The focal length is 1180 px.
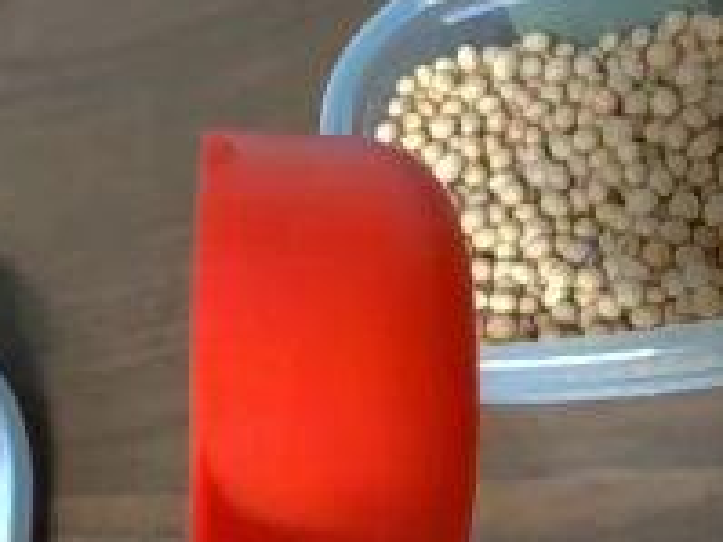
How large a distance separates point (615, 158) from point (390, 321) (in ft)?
0.731

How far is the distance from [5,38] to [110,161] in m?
0.095

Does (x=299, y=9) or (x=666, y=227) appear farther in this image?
(x=299, y=9)

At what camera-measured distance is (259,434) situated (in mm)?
92

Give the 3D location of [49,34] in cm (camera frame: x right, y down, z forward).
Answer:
(-12.9, -9.7, 48.2)

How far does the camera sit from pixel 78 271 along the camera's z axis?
42.6 cm

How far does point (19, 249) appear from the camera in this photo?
17.40 inches

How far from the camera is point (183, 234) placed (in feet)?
1.360

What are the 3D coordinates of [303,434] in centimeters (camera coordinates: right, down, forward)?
(-0.5, 1.3, 9.3)

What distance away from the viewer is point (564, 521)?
12.88 inches

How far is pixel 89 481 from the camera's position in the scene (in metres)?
0.389

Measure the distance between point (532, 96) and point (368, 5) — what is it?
0.380 feet

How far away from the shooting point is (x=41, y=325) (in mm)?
423

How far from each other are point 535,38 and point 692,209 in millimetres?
68

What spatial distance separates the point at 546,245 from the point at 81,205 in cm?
20.4

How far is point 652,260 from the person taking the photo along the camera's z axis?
0.959ft

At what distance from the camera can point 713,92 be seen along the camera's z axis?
312mm

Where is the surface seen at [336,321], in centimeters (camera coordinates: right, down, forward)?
(-0.2, 0.4, 9.6)

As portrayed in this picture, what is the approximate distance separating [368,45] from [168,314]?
127mm
